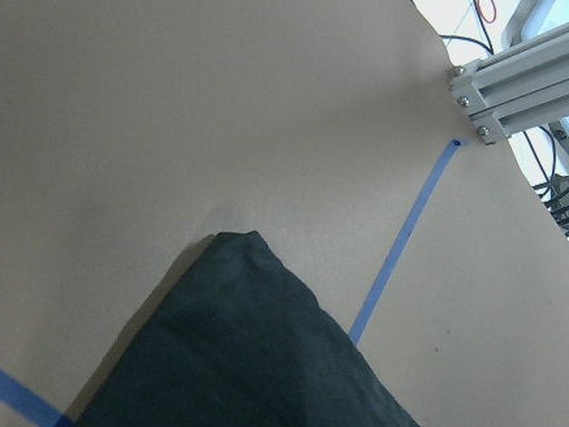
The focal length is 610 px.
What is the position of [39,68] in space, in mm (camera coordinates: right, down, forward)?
(-118, -70, 307)

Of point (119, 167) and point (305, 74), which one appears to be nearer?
point (119, 167)

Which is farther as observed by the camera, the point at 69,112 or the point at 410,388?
the point at 410,388

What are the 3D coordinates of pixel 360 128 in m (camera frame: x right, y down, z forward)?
(0.054, -0.061, 0.438)

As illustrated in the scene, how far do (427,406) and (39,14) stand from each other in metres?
0.344

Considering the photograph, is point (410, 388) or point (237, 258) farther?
point (410, 388)

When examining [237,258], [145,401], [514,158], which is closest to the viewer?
[145,401]

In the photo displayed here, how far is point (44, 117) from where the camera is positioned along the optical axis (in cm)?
30.3

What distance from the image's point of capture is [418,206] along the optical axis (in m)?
0.461

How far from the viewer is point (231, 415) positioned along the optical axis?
32.1 cm

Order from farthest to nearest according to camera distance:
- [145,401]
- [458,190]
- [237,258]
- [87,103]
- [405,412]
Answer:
[458,190]
[405,412]
[237,258]
[87,103]
[145,401]

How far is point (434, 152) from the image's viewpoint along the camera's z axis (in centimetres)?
48.5

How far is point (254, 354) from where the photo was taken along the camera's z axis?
1.107 ft

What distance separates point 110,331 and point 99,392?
30 millimetres

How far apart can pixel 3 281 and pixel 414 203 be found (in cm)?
29.2

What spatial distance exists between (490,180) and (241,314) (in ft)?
0.958

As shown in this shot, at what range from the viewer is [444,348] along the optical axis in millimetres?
448

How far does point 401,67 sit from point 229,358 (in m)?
0.275

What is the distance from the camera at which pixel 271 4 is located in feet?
1.340

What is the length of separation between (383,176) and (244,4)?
0.495 ft

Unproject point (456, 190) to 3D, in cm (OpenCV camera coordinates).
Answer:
(14.2, -1.9, 49.5)

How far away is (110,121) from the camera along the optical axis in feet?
1.059

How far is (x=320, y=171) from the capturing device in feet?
1.329
